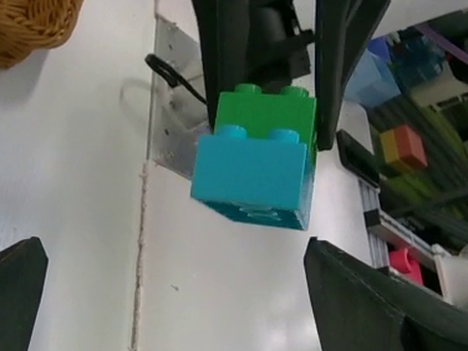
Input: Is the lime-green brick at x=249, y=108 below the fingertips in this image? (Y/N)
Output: N
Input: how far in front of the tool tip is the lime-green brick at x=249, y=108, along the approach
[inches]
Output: 1.6 inches
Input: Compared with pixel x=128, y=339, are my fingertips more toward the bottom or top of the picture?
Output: top
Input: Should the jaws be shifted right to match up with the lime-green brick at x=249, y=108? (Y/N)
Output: Y
